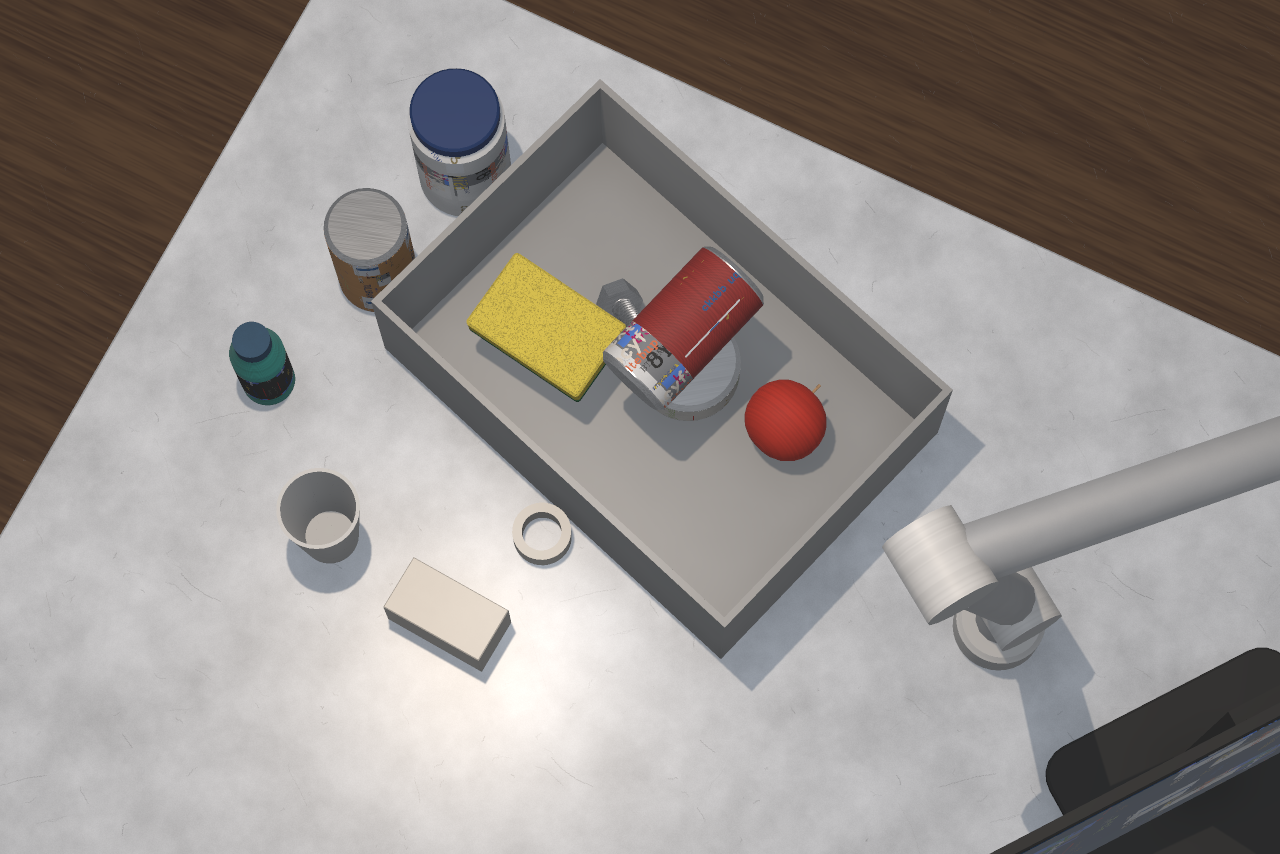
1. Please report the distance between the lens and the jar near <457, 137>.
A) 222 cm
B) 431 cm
A
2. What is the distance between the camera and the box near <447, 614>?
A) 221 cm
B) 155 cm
A
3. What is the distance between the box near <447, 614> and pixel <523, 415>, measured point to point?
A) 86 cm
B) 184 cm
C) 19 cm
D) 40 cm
C
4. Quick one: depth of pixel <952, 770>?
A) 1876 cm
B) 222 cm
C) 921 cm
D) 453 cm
B
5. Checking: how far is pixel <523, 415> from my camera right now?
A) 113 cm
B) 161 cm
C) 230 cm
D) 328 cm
C
